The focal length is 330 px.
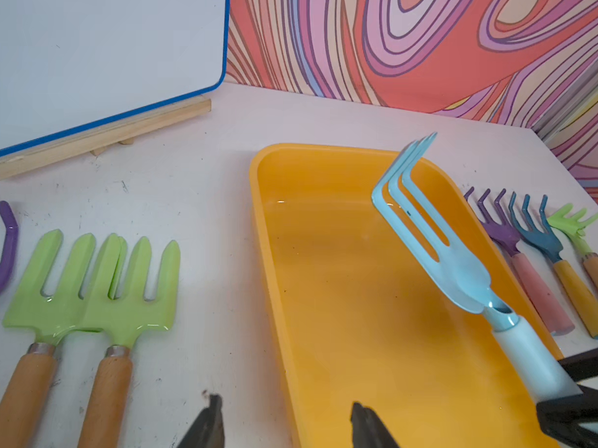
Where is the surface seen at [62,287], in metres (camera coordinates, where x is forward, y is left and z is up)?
(0.255, 0.192, -0.049)

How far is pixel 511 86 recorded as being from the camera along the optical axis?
0.69 m

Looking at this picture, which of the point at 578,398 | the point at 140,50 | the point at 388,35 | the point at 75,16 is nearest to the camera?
the point at 578,398

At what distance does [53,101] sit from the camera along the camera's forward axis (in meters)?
0.28

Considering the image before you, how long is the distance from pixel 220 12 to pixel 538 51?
0.61 m

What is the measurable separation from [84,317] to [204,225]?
0.13 metres

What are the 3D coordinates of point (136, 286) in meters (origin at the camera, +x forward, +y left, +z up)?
(0.271, 0.139, -0.050)

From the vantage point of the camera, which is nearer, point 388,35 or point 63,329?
point 63,329

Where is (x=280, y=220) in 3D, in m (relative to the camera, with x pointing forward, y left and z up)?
(0.370, 0.022, 0.003)

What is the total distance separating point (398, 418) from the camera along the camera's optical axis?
28.1 cm

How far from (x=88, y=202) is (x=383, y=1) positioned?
0.48 meters

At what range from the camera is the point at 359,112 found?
0.58m

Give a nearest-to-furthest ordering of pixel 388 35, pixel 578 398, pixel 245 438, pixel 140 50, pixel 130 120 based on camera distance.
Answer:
pixel 578 398, pixel 245 438, pixel 140 50, pixel 130 120, pixel 388 35

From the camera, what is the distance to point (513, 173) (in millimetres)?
620

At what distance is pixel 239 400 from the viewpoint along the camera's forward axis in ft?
0.82

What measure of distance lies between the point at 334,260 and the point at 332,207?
71mm

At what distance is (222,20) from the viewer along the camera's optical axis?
363 mm

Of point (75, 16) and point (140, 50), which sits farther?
point (140, 50)

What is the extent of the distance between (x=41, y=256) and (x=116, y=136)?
0.13m

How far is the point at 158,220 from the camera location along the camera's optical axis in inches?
12.78

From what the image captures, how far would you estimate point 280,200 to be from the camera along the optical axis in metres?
0.38

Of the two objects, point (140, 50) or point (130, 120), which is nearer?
point (140, 50)
